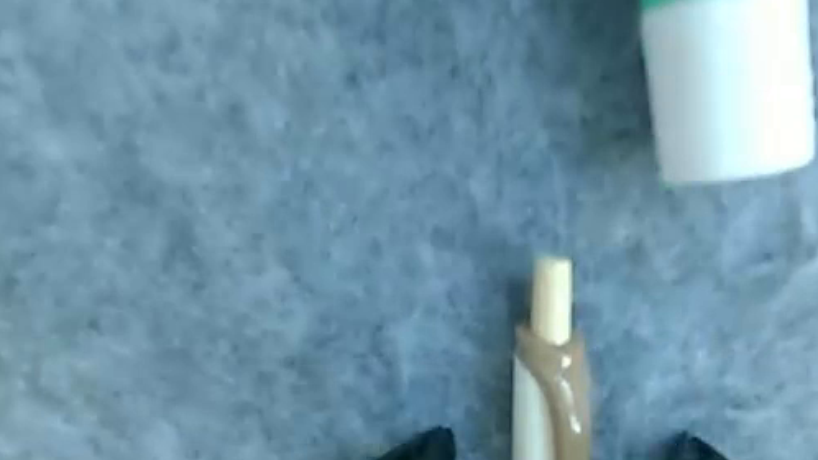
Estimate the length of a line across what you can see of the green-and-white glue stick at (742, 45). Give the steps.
True span ≈ 2.0 cm
Edges: (642, 52), (809, 41)
Span in pixels = sqrt((809 - 642)^2 + (52 - 41)^2) = 167 px
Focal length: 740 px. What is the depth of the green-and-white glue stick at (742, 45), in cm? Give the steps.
Depth = focal length * true span / span in pixels = 740 * 2.0 / 167 = 8.9 cm
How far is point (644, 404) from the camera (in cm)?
11.9
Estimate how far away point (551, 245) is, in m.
0.11
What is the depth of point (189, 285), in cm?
11.5
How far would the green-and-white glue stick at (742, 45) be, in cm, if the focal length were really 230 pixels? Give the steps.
Depth = focal length * true span / span in pixels = 230 * 2.0 / 167 = 2.8 cm
